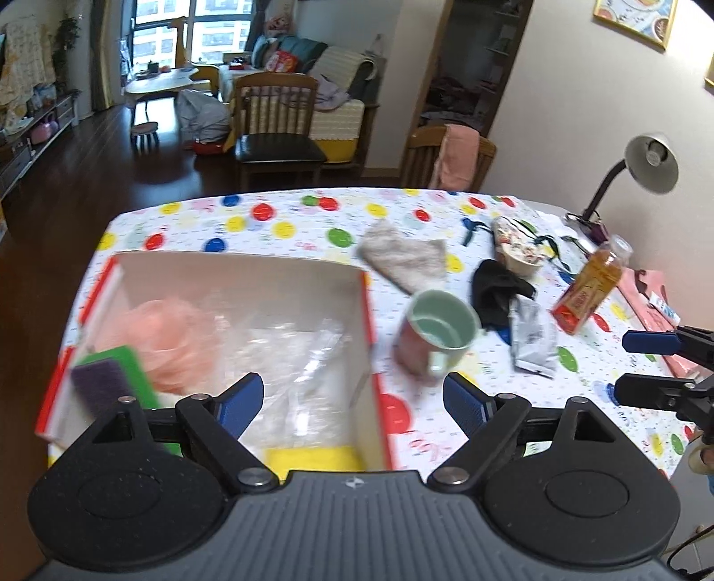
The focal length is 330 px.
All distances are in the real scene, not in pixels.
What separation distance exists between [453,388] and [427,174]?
123.7 cm

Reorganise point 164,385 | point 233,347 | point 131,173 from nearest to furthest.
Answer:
point 164,385
point 233,347
point 131,173

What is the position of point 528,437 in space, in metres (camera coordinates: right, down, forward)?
(0.052, 0.041, 0.085)

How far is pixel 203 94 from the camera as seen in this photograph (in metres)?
1.89

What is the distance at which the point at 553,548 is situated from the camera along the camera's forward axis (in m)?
0.04

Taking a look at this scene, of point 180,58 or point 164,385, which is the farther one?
point 180,58

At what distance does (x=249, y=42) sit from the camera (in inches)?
128.85

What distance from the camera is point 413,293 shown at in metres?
0.48

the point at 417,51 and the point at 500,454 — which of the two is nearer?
the point at 500,454

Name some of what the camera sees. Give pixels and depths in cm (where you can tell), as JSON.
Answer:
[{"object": "silver pouch", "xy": [533, 339], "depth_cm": 43.2}, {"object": "juice bottle", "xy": [588, 286], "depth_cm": 44.0}, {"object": "green-purple sponge", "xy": [111, 380], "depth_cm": 20.4}, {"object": "pink mesh puff", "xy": [174, 339]}, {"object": "red box", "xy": [361, 417]}]

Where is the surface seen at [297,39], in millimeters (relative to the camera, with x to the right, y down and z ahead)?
(-575, -2673, 2657)

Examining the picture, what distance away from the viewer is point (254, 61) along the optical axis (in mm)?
3127

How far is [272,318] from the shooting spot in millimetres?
382

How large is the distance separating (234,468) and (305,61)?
3.10 metres

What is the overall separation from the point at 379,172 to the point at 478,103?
67.05 inches

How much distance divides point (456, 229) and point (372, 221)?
17.6 centimetres

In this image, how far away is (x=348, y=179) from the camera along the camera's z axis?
7.132 ft

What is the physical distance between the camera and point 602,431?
6.5cm
